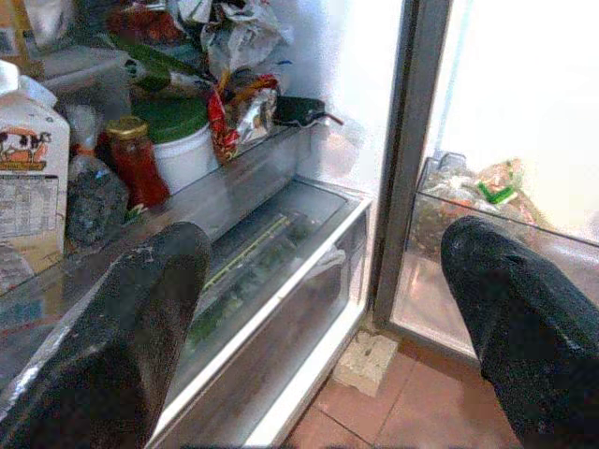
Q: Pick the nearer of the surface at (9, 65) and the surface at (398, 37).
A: surface at (9, 65)
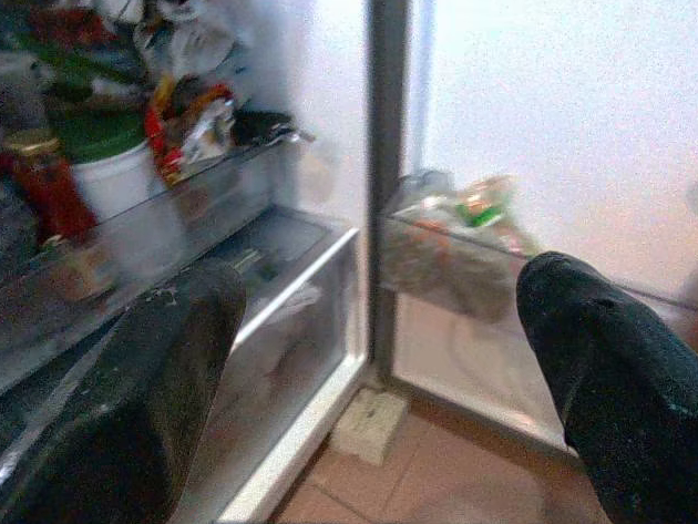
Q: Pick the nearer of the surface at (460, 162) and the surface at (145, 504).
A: surface at (145, 504)
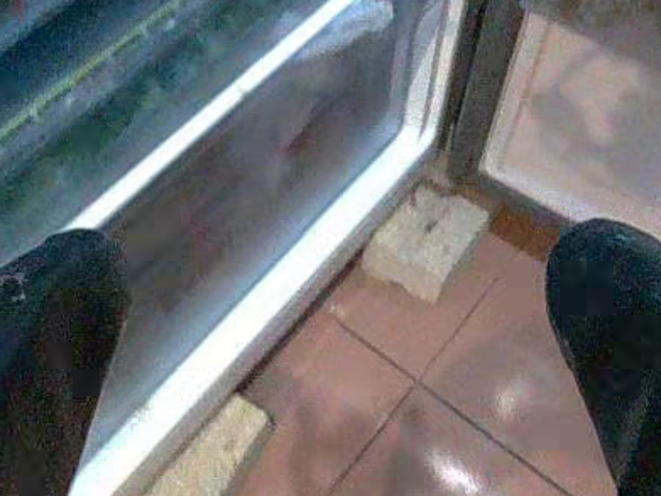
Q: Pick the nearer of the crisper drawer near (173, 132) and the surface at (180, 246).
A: crisper drawer near (173, 132)
